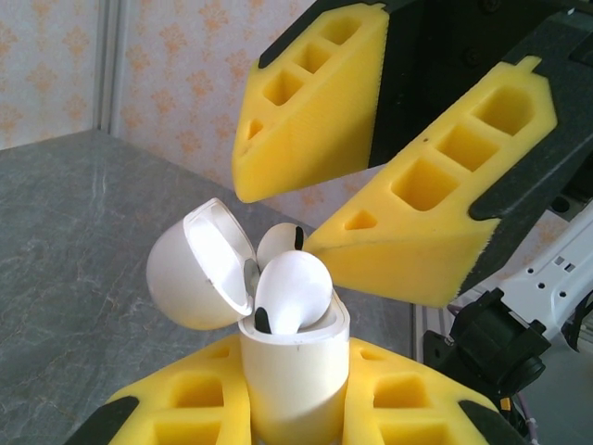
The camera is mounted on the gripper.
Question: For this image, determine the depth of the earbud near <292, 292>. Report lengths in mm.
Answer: about 67 millimetres

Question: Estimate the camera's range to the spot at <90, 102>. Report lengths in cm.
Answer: about 75.5 centimetres

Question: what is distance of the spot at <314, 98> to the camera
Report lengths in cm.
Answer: about 9.8 centimetres

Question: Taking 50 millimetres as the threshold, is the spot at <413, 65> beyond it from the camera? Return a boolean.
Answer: true

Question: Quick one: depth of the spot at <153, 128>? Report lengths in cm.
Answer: about 78.4 centimetres

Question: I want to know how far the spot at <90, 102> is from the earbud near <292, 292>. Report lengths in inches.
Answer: about 33.4 inches

